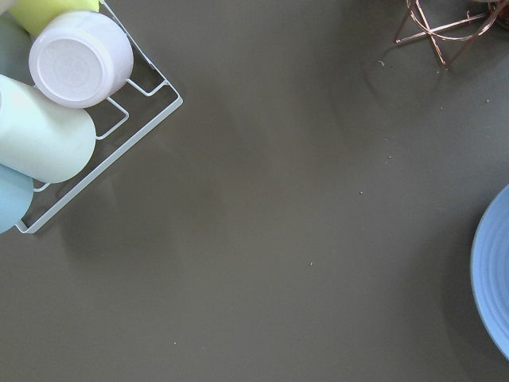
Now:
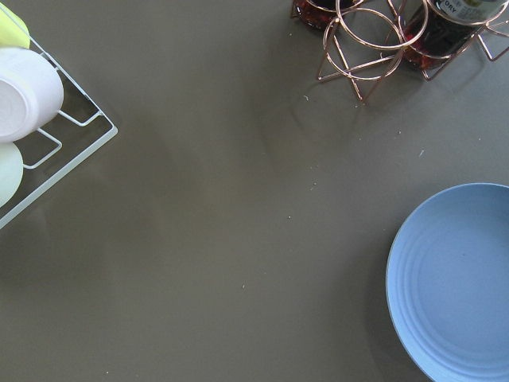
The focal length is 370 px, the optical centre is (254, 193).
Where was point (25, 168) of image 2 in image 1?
[96, 137]
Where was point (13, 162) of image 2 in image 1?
[87, 130]
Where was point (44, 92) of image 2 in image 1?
[119, 55]
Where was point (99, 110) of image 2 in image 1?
[164, 79]
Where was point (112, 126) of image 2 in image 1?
[177, 96]
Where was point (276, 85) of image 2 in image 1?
[348, 50]
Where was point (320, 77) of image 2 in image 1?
[397, 40]
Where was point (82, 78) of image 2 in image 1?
[147, 47]
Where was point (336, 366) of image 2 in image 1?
[409, 351]
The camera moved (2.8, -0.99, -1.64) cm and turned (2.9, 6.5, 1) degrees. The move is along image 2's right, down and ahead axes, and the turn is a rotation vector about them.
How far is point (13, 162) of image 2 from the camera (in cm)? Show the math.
Same point in image 1: (87, 130)
Lens distortion: small
Corrected for the turn = (87, 130) rotated by (-2.9, -6.5, -1) degrees = (34, 149)
Disparity in x = 34 - 13 = 21 px
Pixels from centre = 34 - 254 = -220 px
Depth = (focal length * move right - pixels from centre * move ahead) / disparity = (370 * 2.8 - (-220) * (-1.64)) / 21 = (1036 - 360.8) / 21 = 675.2 / 21 = 32.2 cm
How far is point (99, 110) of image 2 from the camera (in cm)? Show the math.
Same point in image 1: (164, 79)
Lens distortion: small
Corrected for the turn = (164, 79) rotated by (-2.9, -6.5, -1) degrees = (118, 98)
Disparity in x = 118 - 99 = 19 px
Pixels from centre = 118 - 254 = -136 px
Depth = (focal length * move right - pixels from centre * move ahead) / disparity = (370 * 2.8 - (-136) * (-1.64)) / 19 = (1036 - 223.04) / 19 = 812.96 / 19 = 42.8 cm
